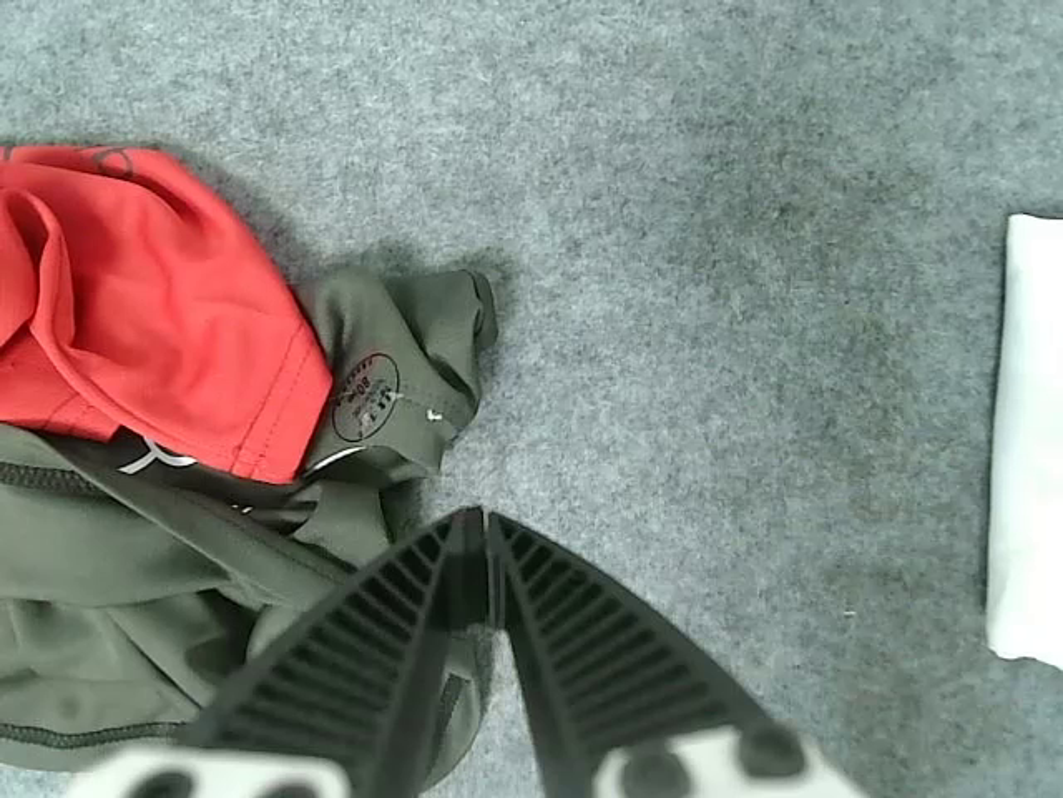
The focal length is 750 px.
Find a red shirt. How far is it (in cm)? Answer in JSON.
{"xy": [153, 323], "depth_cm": 23.6}
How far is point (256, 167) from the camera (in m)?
0.264
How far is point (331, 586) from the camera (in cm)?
22.9
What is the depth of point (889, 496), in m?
0.255
